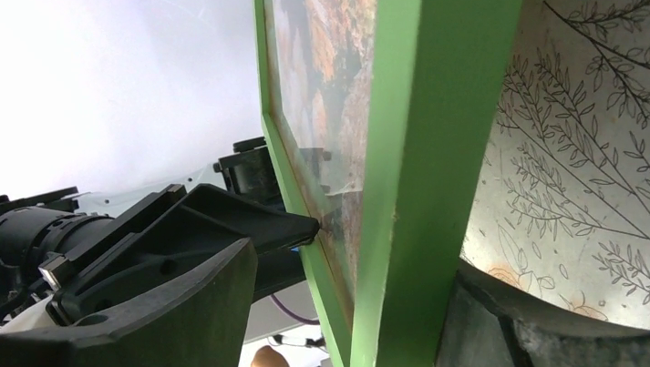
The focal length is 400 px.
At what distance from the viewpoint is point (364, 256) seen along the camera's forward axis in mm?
102

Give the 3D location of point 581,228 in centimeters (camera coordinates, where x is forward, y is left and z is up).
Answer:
(14.0, -9.4, -1.6)

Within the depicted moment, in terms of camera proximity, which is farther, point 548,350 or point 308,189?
point 308,189

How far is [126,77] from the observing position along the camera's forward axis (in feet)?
2.413

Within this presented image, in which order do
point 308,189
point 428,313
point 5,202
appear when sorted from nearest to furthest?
point 428,313 → point 308,189 → point 5,202

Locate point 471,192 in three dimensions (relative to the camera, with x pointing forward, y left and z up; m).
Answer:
(0.082, -0.031, -0.002)

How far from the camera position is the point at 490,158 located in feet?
0.609

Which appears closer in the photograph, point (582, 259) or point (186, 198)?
point (582, 259)

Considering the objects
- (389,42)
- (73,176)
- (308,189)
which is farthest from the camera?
(73,176)

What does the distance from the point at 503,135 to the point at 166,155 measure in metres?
0.822

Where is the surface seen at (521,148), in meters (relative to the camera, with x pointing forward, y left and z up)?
(0.161, -0.082, 0.014)

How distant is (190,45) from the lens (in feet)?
2.397

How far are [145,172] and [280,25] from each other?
0.703 m

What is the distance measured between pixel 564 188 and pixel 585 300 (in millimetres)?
45

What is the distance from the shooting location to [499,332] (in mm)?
70

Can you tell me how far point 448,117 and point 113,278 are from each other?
0.558 feet

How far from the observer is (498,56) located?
0.068m

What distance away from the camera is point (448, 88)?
6.9 cm

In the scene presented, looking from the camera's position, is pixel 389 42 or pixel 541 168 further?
pixel 541 168

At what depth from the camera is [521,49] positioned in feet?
0.479

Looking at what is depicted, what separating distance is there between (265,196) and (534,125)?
1.361 feet

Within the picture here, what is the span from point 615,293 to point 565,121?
0.062 m

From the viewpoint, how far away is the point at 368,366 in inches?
4.30
